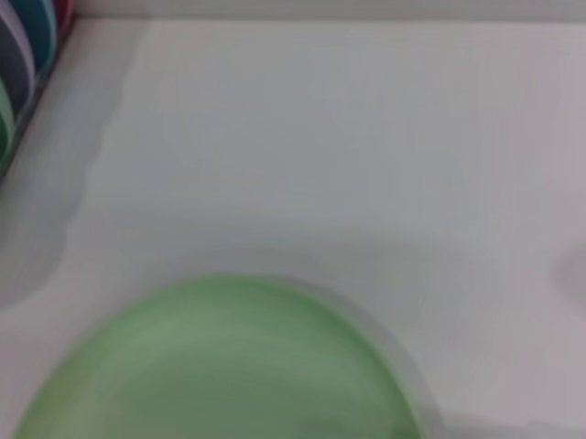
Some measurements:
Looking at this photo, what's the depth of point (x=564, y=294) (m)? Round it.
0.26 meters.
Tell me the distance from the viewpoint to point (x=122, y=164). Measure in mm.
361 millimeters.
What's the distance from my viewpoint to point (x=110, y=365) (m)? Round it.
0.29 meters.
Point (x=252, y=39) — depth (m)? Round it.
0.39 meters.
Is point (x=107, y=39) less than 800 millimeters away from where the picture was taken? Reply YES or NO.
YES.
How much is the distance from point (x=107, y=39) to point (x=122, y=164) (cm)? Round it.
12 centimeters.
